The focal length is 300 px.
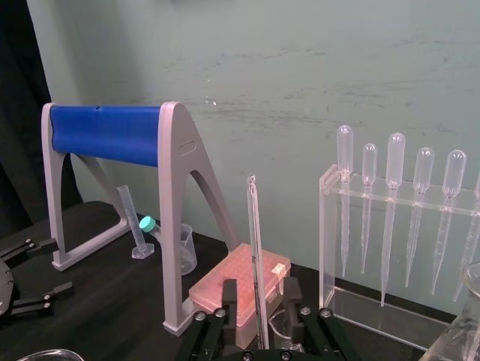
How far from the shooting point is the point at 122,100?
98.9 centimetres

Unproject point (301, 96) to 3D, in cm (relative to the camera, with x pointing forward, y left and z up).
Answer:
(62.2, -12.4, 18.7)

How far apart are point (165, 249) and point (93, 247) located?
0.288m

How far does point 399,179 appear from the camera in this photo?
0.926ft

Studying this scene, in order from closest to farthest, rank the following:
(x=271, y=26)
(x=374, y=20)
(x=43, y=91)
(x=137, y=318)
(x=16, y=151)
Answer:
(x=137, y=318)
(x=374, y=20)
(x=271, y=26)
(x=16, y=151)
(x=43, y=91)

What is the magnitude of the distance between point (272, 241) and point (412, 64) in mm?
545

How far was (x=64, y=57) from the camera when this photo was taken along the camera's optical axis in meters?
1.078

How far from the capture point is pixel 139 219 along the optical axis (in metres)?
0.724

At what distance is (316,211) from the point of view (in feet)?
2.352

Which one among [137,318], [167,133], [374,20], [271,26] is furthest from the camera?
[271,26]

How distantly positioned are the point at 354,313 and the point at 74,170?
1.310 metres

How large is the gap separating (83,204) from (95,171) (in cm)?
26.1

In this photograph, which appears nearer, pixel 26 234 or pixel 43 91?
pixel 26 234

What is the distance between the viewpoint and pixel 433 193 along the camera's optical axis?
26.8 cm

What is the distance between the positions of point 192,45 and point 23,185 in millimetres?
589

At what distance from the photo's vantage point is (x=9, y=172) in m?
0.778

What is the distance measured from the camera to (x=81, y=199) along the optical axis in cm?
132.8

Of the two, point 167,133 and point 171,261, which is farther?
point 171,261

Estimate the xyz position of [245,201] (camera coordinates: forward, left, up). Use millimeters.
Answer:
(843, -8, -45)

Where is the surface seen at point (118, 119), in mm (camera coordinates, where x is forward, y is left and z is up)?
(373, 158, 84)

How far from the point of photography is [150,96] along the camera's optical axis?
0.902 metres

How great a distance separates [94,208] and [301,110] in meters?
0.554
